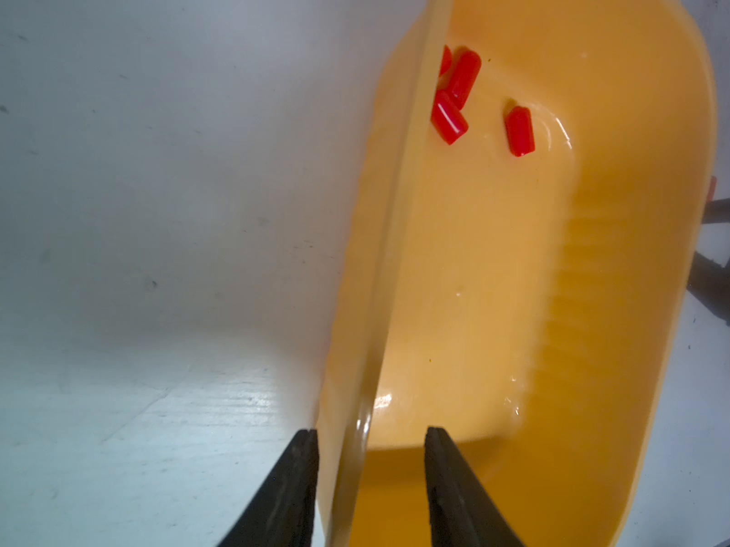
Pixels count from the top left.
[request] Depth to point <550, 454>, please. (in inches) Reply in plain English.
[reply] 7.1 inches from the camera.
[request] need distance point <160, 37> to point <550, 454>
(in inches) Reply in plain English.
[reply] It comes to 10.4 inches.
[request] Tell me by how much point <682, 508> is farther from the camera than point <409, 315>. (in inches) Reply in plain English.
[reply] Close to 7.4 inches.
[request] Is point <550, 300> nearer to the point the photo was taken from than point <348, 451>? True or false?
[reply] false
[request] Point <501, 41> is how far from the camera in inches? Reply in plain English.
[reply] Its depth is about 5.6 inches.
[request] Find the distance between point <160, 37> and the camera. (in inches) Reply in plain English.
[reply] 4.2 inches, roughly.
